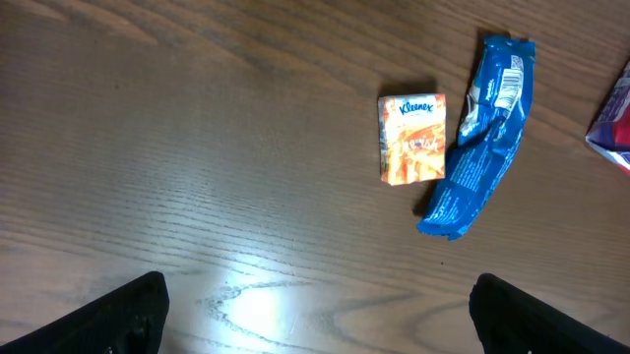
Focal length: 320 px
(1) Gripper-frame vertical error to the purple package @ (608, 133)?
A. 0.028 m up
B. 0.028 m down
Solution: B
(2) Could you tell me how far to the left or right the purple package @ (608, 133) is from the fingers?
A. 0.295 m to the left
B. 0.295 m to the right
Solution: B
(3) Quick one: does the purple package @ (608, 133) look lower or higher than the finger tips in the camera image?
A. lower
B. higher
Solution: B
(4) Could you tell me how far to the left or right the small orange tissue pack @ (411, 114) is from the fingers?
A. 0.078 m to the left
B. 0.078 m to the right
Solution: B
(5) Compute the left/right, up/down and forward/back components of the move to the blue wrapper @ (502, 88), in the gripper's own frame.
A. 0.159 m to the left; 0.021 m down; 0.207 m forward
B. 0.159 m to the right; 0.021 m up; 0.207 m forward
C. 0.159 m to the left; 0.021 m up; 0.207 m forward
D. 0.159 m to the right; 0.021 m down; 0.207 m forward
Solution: B
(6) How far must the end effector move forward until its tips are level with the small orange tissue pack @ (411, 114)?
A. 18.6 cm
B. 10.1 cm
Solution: A
